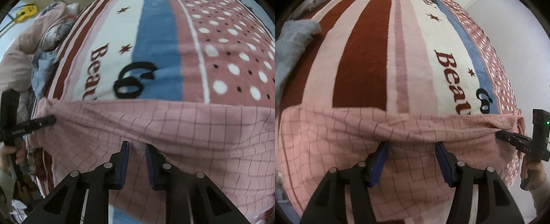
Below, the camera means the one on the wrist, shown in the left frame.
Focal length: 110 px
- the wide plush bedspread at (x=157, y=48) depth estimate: 153 mm
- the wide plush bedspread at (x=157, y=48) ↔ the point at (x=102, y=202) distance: 193 mm
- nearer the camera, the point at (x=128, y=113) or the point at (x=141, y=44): the point at (x=128, y=113)
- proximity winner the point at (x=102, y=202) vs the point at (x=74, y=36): the point at (x=102, y=202)
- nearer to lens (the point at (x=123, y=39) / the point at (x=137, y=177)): the point at (x=137, y=177)
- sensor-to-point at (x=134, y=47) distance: 173 mm
